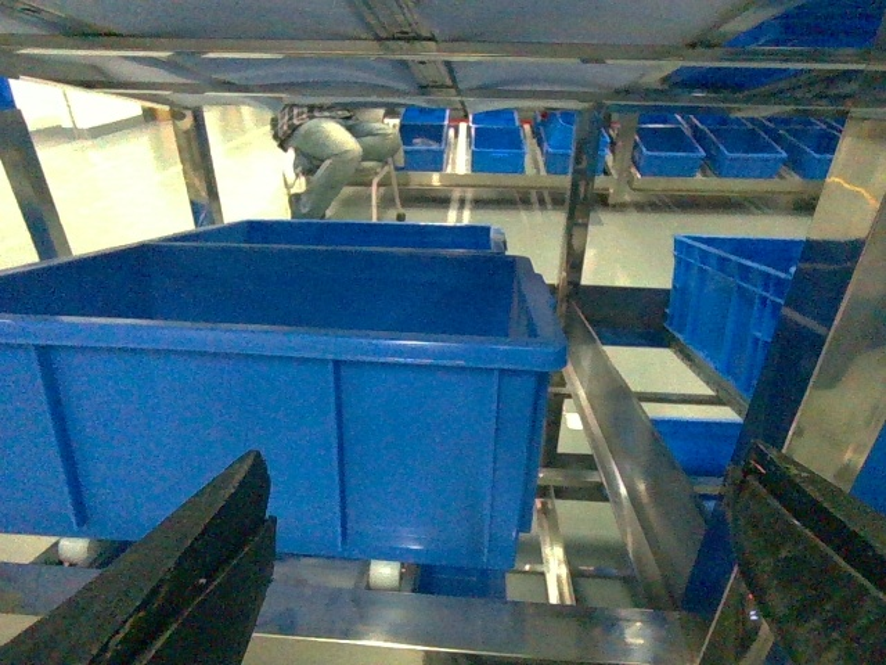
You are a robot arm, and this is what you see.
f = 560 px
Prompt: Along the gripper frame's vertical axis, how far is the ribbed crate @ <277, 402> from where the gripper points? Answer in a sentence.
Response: For the arm to point straight at the ribbed crate @ <277, 402>, its up/down shift in the tool frame is 139 mm down.

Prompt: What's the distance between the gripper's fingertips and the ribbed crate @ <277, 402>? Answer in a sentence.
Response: The distance separating the ribbed crate @ <277, 402> from the fingertips is 279 mm.

